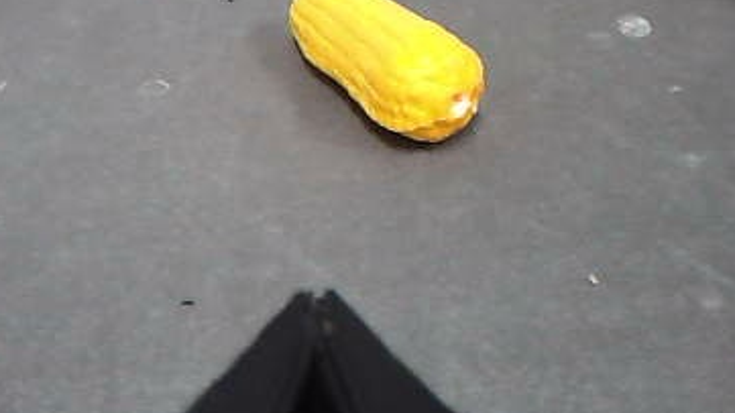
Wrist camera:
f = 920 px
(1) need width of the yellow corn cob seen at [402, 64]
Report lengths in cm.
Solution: 4.7 cm
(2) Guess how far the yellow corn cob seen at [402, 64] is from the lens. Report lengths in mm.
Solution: 361 mm
